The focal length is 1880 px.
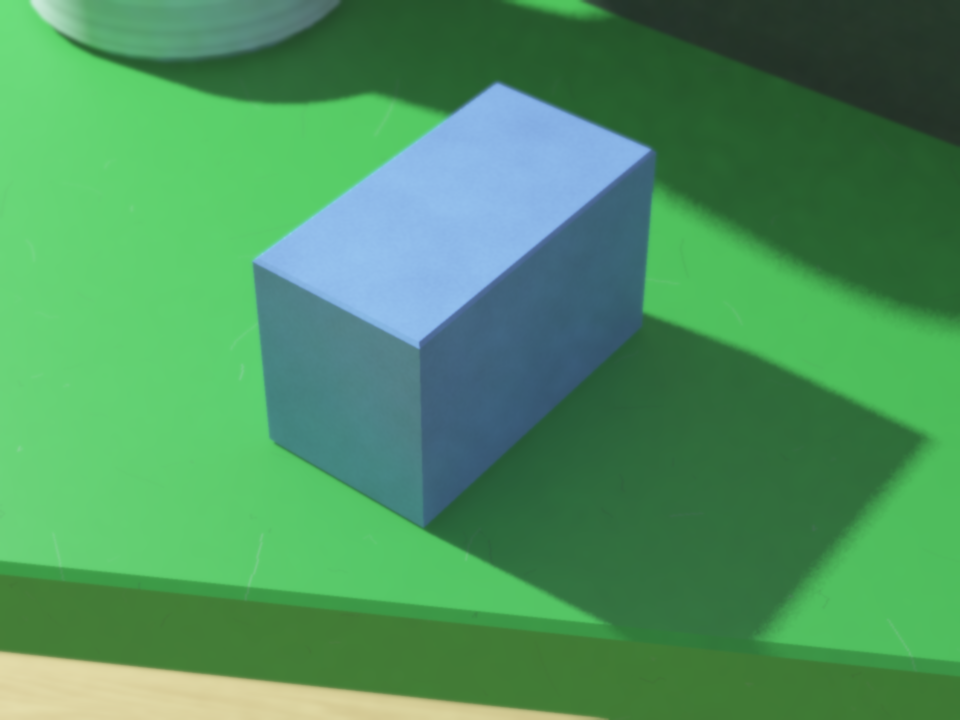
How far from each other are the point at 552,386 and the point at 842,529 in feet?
0.231

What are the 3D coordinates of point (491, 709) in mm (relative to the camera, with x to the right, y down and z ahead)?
(7, 208, 1119)

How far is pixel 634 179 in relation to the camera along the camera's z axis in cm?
40.7

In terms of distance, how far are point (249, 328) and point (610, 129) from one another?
122 millimetres

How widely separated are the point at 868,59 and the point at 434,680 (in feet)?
0.708

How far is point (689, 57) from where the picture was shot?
0.532 meters

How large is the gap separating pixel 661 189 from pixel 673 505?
0.370ft

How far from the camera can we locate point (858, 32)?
19.67 inches

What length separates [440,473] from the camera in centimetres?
39.1

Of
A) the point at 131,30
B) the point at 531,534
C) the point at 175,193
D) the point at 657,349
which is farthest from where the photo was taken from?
the point at 131,30

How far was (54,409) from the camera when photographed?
42.3cm

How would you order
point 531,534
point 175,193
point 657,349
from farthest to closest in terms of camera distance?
point 175,193 → point 657,349 → point 531,534

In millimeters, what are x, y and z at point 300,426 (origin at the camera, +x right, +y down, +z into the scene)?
(-39, 14, 404)

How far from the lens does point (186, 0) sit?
1.678ft

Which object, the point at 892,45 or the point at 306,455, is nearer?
the point at 306,455

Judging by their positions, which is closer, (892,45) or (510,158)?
(510,158)

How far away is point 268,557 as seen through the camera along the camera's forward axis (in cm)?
39.0

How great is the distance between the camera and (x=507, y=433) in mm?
409

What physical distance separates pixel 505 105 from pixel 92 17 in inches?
6.10

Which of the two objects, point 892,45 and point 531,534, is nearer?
point 531,534

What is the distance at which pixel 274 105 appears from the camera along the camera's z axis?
1.683 ft

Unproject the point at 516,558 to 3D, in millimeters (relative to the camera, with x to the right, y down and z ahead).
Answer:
(8, 41, 390)

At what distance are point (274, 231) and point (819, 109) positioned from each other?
0.154 meters
